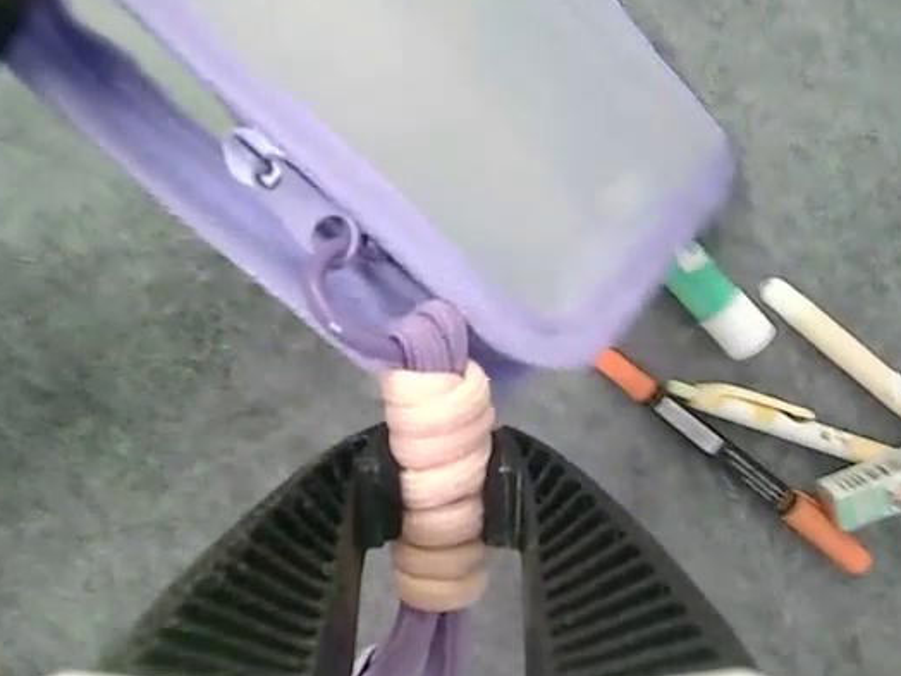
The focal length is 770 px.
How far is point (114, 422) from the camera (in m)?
0.277
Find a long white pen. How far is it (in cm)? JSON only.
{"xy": [881, 387], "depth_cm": 31.3}
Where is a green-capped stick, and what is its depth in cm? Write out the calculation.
Pixel: (719, 300)
Opposite edges: (699, 321), (736, 286)
Size in the image = sqrt((736 - 699)^2 + (321 - 286)^2) = 51 px
Real size: about 1.9 cm
Distance from the camera = focal length * real size / size in the image = 770 * 1.9 / 51 = 28.7 cm
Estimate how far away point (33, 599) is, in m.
0.272
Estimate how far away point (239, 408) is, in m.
0.283
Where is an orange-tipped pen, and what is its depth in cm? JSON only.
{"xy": [748, 472], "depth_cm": 30.2}
